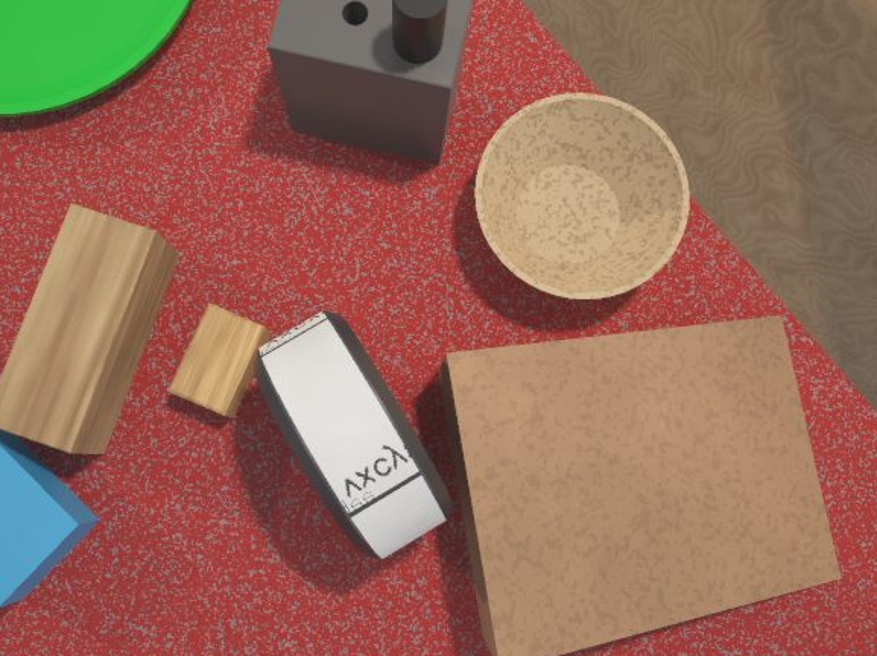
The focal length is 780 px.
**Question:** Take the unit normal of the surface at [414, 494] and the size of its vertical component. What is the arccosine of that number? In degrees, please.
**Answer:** 41 deg.

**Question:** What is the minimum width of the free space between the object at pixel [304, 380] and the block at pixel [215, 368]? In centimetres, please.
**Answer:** 1.3 cm.

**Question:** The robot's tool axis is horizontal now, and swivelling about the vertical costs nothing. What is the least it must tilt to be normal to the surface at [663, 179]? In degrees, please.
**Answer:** 33 deg.

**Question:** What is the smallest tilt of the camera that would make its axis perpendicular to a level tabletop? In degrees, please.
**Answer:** 10 deg.

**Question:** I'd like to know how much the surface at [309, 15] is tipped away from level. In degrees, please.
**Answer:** 0 deg.

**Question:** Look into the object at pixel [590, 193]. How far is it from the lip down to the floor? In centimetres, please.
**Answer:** 2.4 cm.

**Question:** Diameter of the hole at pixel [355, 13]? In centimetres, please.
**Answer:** 0.9 cm.

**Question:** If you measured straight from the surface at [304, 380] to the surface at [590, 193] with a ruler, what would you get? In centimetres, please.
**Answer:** 15.6 cm.

